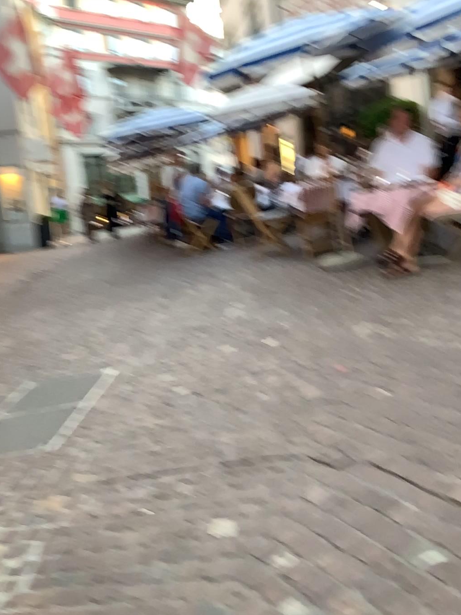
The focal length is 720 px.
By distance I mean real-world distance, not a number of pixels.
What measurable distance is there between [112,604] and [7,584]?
0.46 m

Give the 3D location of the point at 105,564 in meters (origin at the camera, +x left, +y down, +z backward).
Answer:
(0.44, 0.90, -2.57)

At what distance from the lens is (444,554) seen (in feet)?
7.40

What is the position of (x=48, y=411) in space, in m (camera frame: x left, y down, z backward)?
(1.08, 0.62, -4.28)

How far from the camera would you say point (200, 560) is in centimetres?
248

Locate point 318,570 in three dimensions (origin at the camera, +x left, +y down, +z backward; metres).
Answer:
(-0.27, 0.82, -2.30)

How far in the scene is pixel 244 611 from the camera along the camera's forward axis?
2.19 metres

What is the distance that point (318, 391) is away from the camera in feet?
12.5

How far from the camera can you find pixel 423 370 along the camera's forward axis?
381 cm

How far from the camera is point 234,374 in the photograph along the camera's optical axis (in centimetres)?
434

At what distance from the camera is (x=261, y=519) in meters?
2.66

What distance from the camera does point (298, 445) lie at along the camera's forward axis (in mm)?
3196

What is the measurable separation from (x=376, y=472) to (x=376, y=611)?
2.61 feet

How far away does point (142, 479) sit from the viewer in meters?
3.17
